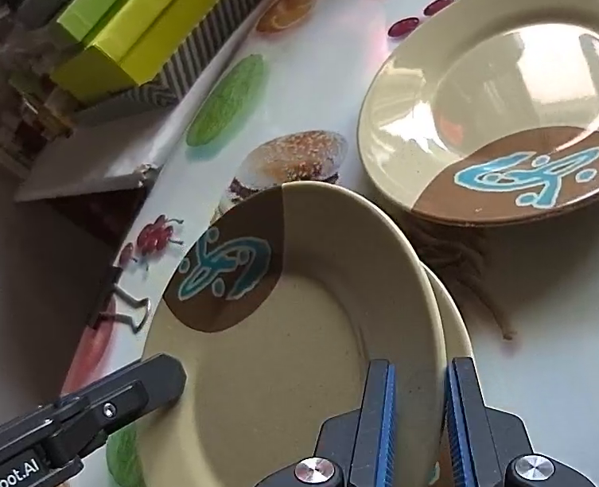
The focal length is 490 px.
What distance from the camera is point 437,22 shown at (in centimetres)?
22.2

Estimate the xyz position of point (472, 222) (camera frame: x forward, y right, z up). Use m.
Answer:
(0.149, 0.055, 0.007)

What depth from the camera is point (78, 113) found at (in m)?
0.647

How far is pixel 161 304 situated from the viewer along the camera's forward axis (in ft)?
0.704

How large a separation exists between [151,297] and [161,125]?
8.33 inches

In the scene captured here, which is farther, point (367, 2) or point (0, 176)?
point (0, 176)

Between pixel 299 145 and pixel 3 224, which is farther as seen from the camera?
pixel 3 224

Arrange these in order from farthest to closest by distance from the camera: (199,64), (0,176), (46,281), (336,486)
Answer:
(46,281) > (0,176) > (199,64) > (336,486)

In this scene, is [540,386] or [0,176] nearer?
[540,386]

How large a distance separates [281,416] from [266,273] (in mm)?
57

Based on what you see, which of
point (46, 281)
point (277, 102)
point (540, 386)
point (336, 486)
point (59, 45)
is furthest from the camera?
point (46, 281)

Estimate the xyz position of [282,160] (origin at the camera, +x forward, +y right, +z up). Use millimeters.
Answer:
(276, -10, 47)

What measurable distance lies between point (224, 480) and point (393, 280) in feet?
0.325

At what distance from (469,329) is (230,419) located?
0.094m

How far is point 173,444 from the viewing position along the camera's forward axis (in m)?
0.183

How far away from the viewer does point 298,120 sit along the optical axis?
0.288m

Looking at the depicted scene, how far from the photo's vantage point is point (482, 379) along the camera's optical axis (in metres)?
0.142

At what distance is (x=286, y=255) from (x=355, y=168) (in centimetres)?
7.0

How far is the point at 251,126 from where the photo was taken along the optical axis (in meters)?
0.323

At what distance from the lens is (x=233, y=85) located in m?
0.377

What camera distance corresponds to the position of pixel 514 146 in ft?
0.544

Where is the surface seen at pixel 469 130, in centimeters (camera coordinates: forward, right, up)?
(18.6, 6.8, 4.6)

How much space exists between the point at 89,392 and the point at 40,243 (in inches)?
37.68
